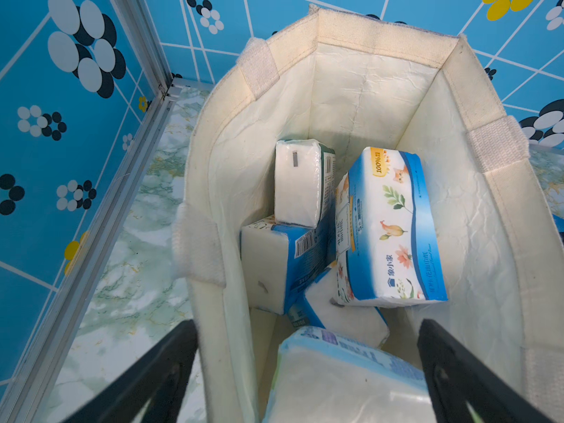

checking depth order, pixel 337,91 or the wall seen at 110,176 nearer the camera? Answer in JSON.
{"answer": "pixel 337,91"}
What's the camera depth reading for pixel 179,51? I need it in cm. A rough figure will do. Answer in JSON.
{"answer_cm": 52}
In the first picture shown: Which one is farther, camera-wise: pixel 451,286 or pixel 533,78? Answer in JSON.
{"answer": "pixel 533,78"}
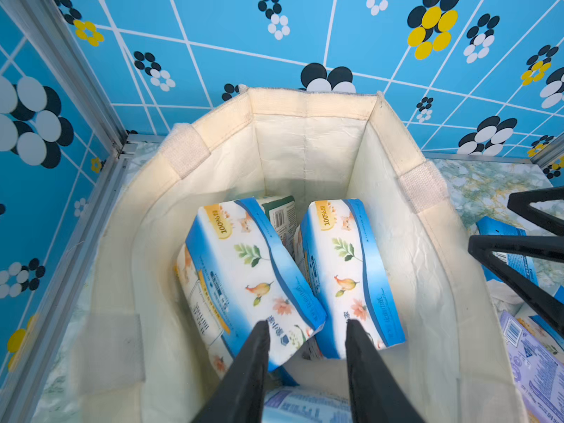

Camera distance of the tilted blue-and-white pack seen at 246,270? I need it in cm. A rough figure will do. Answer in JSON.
{"answer_cm": 20}
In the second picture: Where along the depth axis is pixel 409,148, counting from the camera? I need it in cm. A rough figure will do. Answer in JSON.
{"answer_cm": 22}
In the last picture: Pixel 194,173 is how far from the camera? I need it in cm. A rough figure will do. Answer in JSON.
{"answer_cm": 24}
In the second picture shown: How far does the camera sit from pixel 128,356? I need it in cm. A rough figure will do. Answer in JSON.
{"answer_cm": 15}
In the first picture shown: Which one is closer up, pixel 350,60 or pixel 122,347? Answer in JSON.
{"answer": "pixel 350,60"}
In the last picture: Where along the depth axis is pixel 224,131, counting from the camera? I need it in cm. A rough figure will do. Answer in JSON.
{"answer_cm": 25}
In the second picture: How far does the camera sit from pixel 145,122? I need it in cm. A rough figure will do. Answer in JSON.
{"answer_cm": 57}
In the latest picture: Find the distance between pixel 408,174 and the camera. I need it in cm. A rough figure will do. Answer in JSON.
{"answer_cm": 22}
